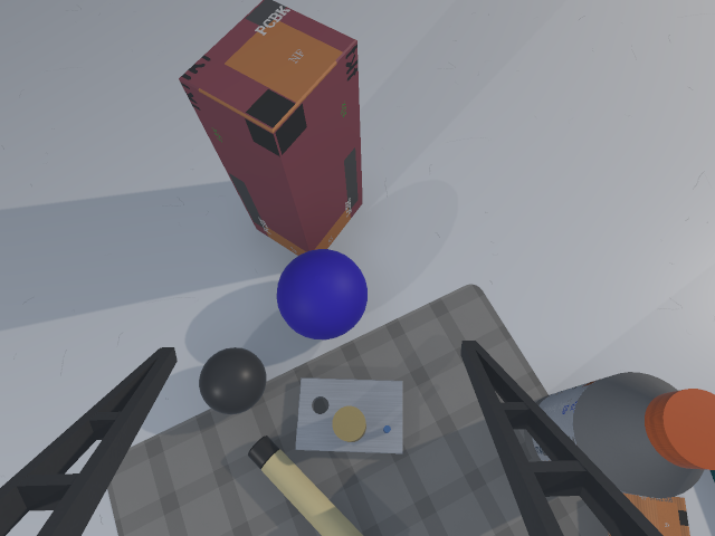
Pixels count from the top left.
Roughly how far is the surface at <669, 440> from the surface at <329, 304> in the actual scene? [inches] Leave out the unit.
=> 7.0
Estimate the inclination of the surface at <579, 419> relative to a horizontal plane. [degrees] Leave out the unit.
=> 89
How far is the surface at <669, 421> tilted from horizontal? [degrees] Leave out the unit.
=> 2
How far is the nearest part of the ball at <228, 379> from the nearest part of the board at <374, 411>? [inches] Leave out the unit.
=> 0.9
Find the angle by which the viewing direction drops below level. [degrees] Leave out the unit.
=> 68
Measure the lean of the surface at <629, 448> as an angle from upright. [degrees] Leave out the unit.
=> 30
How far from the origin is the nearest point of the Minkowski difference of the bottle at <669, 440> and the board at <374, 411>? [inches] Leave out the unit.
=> 3.2
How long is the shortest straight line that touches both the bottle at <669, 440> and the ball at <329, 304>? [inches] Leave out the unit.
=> 5.0
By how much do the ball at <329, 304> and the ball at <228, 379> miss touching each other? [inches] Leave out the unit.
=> 1.1
